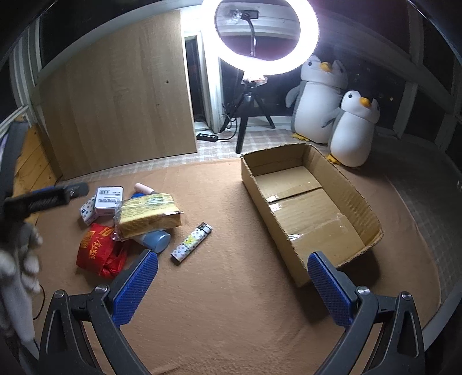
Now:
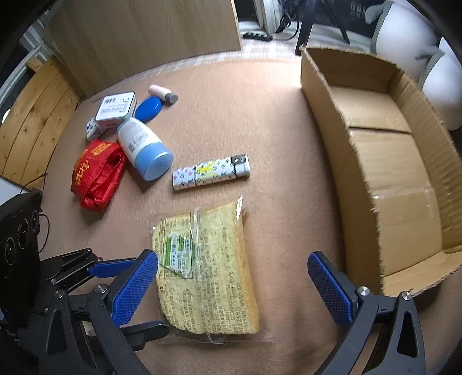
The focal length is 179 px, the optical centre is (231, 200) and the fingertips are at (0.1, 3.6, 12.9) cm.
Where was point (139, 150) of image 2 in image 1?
[145, 233]
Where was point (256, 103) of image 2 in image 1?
[215, 197]
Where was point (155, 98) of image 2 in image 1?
[141, 194]
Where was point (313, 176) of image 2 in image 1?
[258, 236]
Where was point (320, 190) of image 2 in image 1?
[263, 242]
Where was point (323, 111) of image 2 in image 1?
[257, 197]
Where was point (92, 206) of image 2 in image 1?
[108, 275]
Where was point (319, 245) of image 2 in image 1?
[271, 270]
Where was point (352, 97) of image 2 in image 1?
[276, 179]
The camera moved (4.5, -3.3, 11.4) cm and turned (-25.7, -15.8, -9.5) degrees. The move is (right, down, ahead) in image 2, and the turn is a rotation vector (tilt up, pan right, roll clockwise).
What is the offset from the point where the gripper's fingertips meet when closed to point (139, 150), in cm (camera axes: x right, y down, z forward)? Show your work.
Match in image 1: (145, 233)
Lens distortion: large, but it has little effect on this depth
Corrected for the turn = (145, 233) rotated by (25.7, 15.8, 9.5) degrees = (201, 142)
Parallax in x = 201 - 139 = 62 px
Pixels from centre = 201 - 231 = -30 px
Depth = (focal length * move right - pixels from centre * move ahead) / parallax = (179 * 4.5 - (-30) * 11.4) / 62 = (805.5 - (-342)) / 62 = 1147.5 / 62 = 18.5 cm
Right of the camera ~ -11.0 cm
Down from the camera ~ -5.9 cm
From the fingertips = (right, down, depth) - fingertips = (-11.0, -5.9, 18.5) - (0.1, 3.6, 12.9) = (-11.1, -9.5, 5.6) cm
Between the fingers? no
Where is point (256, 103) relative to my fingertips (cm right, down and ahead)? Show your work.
Match in image 1: (215, 197)
Lens distortion: too large to triangulate
Depth ~ 20.2 cm
Right of the camera ~ 3.2 cm
Down from the camera ~ -12.3 cm
From the fingertips = (right, down, depth) - fingertips = (3.2, -12.3, 20.2) - (0.1, 3.6, 12.9) = (3.1, -15.9, 7.3) cm
Between the fingers? no
